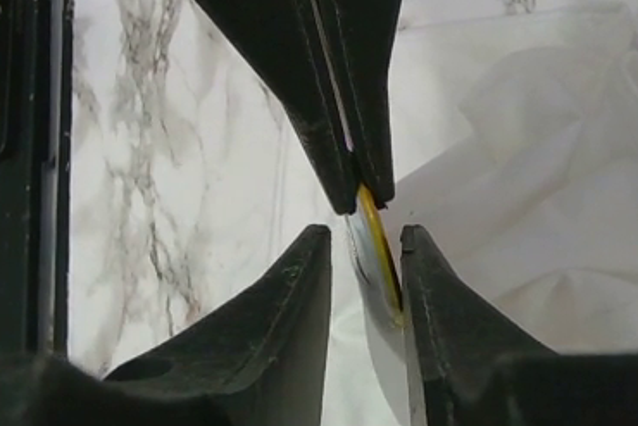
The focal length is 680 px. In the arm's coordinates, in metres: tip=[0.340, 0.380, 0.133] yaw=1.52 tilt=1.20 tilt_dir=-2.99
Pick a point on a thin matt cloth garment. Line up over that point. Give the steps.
Thin matt cloth garment: at (581, 204)
Where the gripper would land: (365, 241)
Gap right in the image ≈ 0.034 m
Gap up in the image ≈ 0.016 m
Image right, in the arm's axes = (cos(yaw), sin(yaw)) = (cos(1.52), sin(1.52)) = (0.051, 0.999)
Image up, in the arm's axes = (-sin(yaw), cos(yaw)) = (-0.999, 0.051)
Move = gap right · image right + gap up · image up = 0.034 · (0.051, 0.999) + 0.016 · (-0.999, 0.051) = (-0.014, 0.035) m
Target = tip + move = (0.340, 0.380) + (-0.014, 0.035) = (0.326, 0.415) m
Length of the move = √((-0.014)² + 0.035²) = 0.038 m
Already lined up (within 0.02 m)? 0.038 ≥ 0.02, so no
